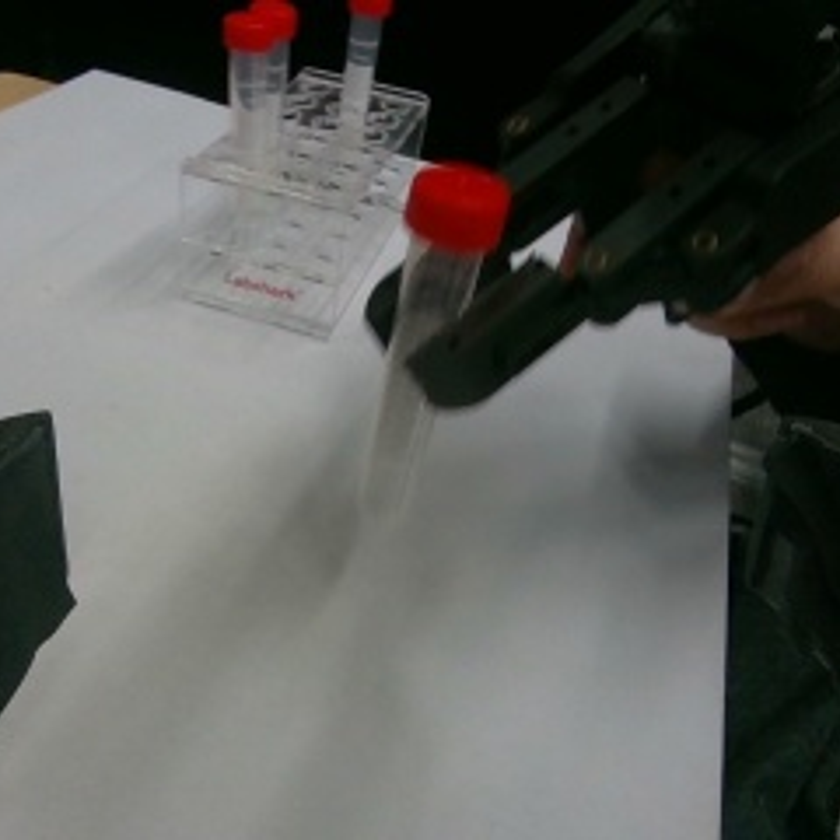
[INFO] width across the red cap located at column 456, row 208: 2 centimetres.
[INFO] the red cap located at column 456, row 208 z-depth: 16 centimetres.
